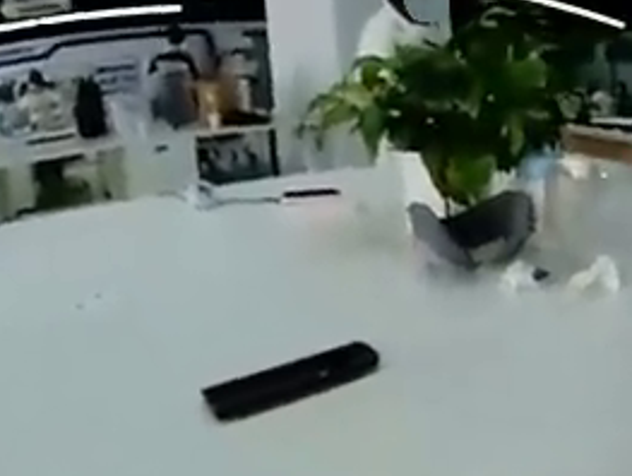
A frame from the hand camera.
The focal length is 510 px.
> Would you say the point at (159, 102) lies more than 4 m from where the camera is? Answer yes or no.
No.
> The point at (181, 111) is it farther from camera than the point at (114, 145)? Answer yes or no.
Yes.
> What is the depth value of the point at (142, 215)? (in metres)
0.97 m.
> Any idea how far the point at (114, 145) is from the point at (219, 193)? (in metres)
1.82 m.
> how far away is the point at (234, 436) from the camera in this shot
(in metres)
0.34 m.
> What distance separates the point at (219, 193) from the camera? (in metres)
1.13 m.
> What is the distance between the camera and the point at (318, 37)? (in metres)
3.14 m.
> how far is it the point at (318, 37) to the point at (142, 215)
(in metres)
2.54 m.
